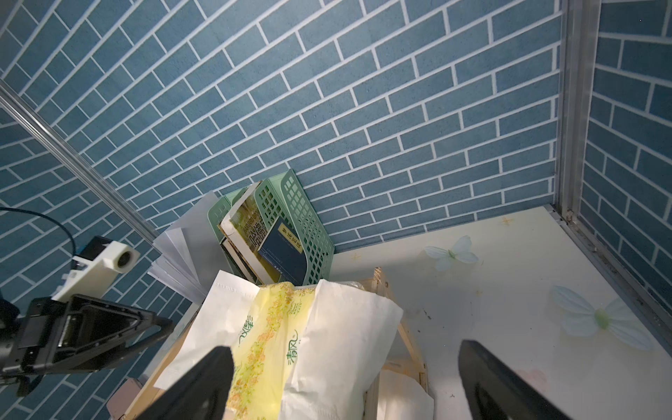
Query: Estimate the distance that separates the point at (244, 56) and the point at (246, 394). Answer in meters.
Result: 0.541 meters or so.
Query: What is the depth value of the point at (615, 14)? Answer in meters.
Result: About 0.334 meters.
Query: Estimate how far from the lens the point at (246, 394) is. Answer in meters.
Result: I'd estimate 0.203 meters.
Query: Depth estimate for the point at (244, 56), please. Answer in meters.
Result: Its depth is about 0.482 meters.
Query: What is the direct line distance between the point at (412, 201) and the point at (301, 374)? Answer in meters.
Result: Around 0.504 meters, point to point.
